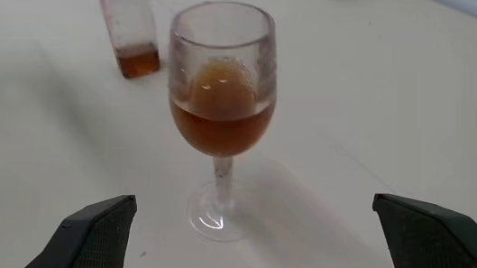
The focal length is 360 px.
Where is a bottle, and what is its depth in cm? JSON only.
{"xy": [126, 23], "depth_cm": 42.6}
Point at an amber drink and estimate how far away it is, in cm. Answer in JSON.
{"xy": [222, 123], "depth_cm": 21.0}
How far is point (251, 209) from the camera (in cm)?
33.4
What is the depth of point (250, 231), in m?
0.320
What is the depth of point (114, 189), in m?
0.350
